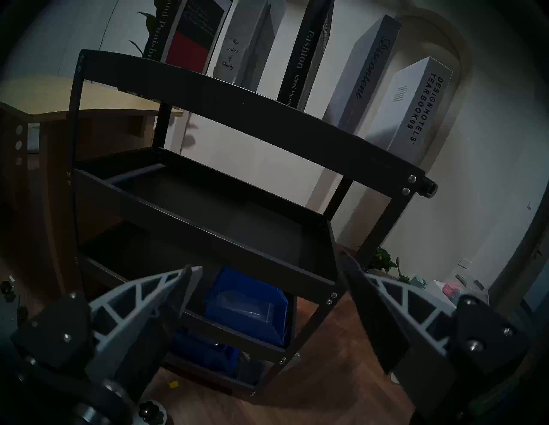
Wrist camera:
| distance from camera to the spot at pixel (325, 77) | 1.418 m |
| the spot at pixel (86, 210) vs the spot at pixel (97, 63) depth delta | 0.276 m |
| further back: the spot at pixel (168, 189) or the spot at pixel (402, 237) | The spot at pixel (402, 237) |
